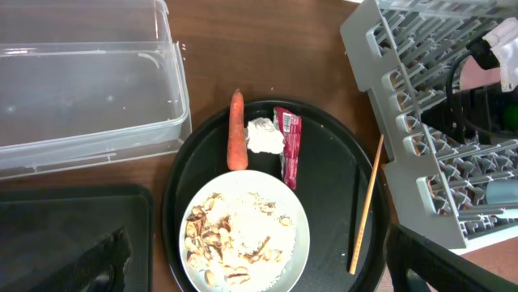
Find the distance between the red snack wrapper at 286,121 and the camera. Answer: 447 millimetres
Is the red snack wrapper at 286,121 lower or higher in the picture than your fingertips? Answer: higher
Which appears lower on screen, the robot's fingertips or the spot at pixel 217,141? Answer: the robot's fingertips
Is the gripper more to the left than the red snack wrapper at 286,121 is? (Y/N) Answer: Y
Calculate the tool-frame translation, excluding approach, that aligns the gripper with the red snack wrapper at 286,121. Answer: right by 46 millimetres, down by 86 millimetres
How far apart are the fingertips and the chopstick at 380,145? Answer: 448 millimetres
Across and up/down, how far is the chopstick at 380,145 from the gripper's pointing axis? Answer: right by 223 millimetres, down by 138 millimetres
